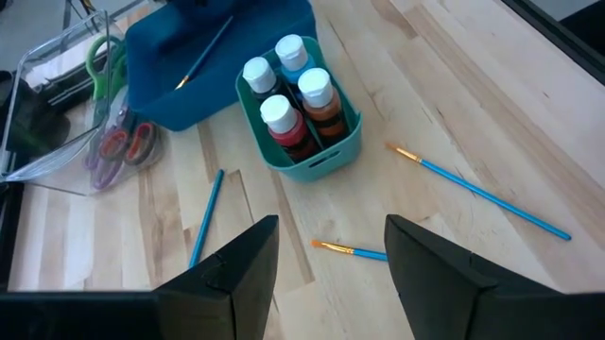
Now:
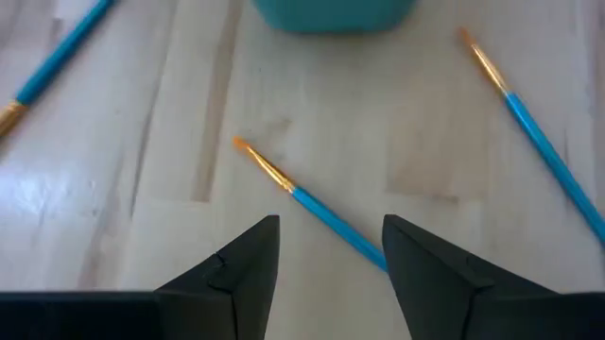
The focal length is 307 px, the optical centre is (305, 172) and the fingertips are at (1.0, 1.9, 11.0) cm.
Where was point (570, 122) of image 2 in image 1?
[454, 160]
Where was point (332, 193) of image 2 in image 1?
[372, 243]
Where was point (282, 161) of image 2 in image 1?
[340, 241]
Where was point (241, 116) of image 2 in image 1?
[308, 230]
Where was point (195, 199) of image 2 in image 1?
[307, 282]
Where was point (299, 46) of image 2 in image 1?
[317, 186]
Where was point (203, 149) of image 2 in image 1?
[298, 255]
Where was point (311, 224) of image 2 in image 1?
[372, 265]
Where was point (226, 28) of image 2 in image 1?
[277, 193]
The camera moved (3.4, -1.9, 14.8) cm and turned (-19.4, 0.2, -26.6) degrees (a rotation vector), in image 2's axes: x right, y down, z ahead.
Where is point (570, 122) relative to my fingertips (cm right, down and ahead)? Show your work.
Match in image 1: (454, 160)
Lens distortion: small
With the camera's turn undone = (454, 160) rotated by (19.4, -0.2, 26.6) degrees = (471, 127)
Parallax in x = 471 - 570 = -99 px
Pixels from centre = 471 - 305 = 166 px
Depth = (focal length * move right - pixels from centre * move ahead) / parallax = (307 * 3.4 - 166 * 14.8) / (-99) = (1043.8 - 2456.8) / (-99) = -1413 / (-99) = 14.3 cm
Right of the camera ~ 12.5 cm
Down from the camera ~ -2.4 cm
From the fingertips = (right, down, depth) - fingertips = (12.5, -2.4, 14.3) - (1.0, 1.9, 11.0) = (11.5, -4.3, 3.3) cm
Would closing now pinch that exact spot? no
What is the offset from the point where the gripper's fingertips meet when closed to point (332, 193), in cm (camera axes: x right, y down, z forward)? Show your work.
Match in image 1: (372, 243)
Lens distortion: small
With the camera's turn undone = (372, 243) rotated by (19.4, -0.2, 26.6) degrees = (354, 163)
Parallax in y = 163 - 193 = -30 px
Pixels from centre = 163 - 172 = -9 px
Depth = (focal length * move down - pixels from centre * move ahead) / parallax = (307 * (-1.9) - (-9) * 14.8) / (-30) = (-583.3 - (-133.2)) / (-30) = -450.1 / (-30) = 15.0 cm
Right of the camera = (x - centre x) * depth / focal length = (332 - 305) * 15.0 / 307 = 1.3 cm
Down from the camera = (y - centre y) * depth / focal length = (193 - 172) * 15.0 / 307 = 1.0 cm
From the fingertips = (right, down, depth) - fingertips = (1.3, 1.0, 15.0) - (1.0, 1.9, 11.0) = (0.3, -0.9, 4.0) cm
Would closing now pinch that exact spot? no
